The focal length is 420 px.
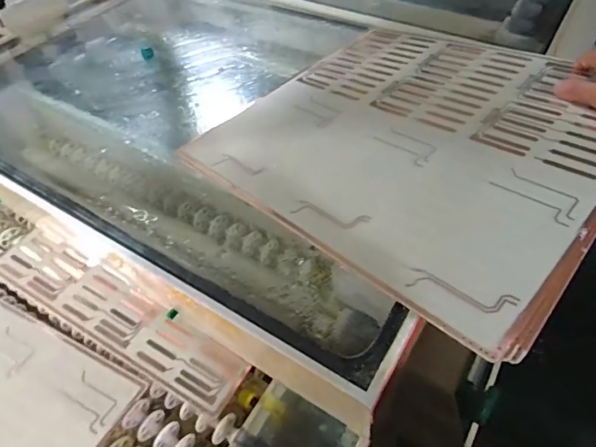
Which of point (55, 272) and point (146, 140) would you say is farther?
point (55, 272)

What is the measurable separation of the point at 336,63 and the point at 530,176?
39.2 centimetres

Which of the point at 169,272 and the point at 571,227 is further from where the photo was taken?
the point at 169,272

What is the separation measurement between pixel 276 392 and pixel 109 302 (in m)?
0.336

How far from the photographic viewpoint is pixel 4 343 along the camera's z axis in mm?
641

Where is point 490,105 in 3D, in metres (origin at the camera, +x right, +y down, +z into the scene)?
(0.244, -0.149, 0.497)

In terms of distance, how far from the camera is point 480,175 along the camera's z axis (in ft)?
1.378

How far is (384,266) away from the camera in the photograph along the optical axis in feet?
1.242

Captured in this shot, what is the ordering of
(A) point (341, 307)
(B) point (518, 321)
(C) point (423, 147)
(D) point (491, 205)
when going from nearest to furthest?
(B) point (518, 321)
(D) point (491, 205)
(C) point (423, 147)
(A) point (341, 307)

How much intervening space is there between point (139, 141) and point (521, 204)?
535 mm

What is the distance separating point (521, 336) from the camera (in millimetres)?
304

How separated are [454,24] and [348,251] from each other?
736 millimetres

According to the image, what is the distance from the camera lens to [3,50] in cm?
89.9

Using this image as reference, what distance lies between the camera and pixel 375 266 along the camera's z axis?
1.257 feet

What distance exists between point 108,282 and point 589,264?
3.356 ft

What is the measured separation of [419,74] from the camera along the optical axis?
23.16 inches

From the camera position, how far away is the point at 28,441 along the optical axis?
0.540m

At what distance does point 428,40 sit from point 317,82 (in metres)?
0.207

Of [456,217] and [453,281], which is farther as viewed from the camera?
[456,217]

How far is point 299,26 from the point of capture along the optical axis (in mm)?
854

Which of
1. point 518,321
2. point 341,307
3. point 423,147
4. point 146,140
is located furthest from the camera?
point 146,140

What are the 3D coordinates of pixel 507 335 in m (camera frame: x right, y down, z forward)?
(0.161, 0.085, 0.307)

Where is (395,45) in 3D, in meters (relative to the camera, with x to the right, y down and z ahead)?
(0.166, -0.298, 0.667)
